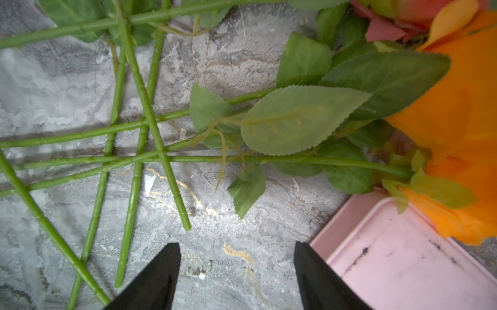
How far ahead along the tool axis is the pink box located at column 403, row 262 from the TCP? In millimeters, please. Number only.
18
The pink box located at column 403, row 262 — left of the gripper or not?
no
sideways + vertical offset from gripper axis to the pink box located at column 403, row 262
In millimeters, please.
right 119; down 35
